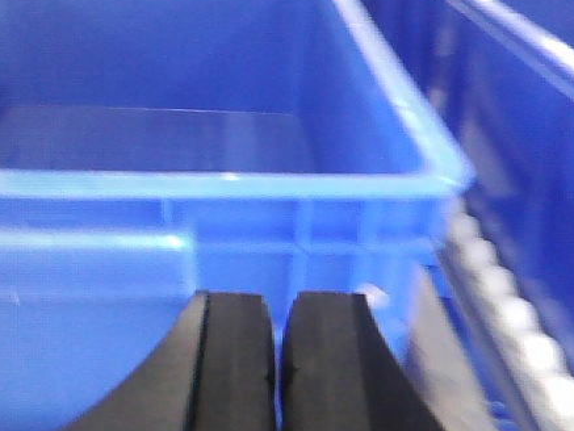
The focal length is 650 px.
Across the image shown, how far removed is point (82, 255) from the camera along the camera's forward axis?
24.9cm

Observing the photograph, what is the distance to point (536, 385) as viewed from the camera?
0.410m

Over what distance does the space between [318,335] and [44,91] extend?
1.969 ft

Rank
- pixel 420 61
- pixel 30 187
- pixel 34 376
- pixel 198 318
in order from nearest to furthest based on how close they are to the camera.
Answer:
pixel 198 318 → pixel 30 187 → pixel 34 376 → pixel 420 61

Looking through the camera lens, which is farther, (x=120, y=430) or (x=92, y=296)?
(x=92, y=296)

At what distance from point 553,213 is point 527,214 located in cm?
3.6

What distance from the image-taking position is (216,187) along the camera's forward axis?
24.7 cm

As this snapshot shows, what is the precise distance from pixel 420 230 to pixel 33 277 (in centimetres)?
16.0

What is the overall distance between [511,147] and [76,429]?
45.7 cm

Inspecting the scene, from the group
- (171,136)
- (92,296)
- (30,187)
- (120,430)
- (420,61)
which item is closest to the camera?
(120,430)

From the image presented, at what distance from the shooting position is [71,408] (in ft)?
0.987

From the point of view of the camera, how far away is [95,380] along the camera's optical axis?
292 mm

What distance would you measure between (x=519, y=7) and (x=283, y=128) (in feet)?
0.888

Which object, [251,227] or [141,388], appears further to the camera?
[251,227]

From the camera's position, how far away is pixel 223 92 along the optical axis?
65.3 cm

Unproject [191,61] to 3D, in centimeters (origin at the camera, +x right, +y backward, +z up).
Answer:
(-9.5, -63.3, 15.3)

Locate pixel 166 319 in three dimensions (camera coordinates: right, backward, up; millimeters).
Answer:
(-51, -276, -44)

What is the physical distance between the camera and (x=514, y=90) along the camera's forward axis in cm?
47.7

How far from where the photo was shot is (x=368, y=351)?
103 mm

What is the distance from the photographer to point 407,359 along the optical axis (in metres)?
0.403

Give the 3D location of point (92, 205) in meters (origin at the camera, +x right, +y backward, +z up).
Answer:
(-0.074, -0.245, 0.004)

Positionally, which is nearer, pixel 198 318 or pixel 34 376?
pixel 198 318

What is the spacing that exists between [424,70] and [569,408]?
0.369 m
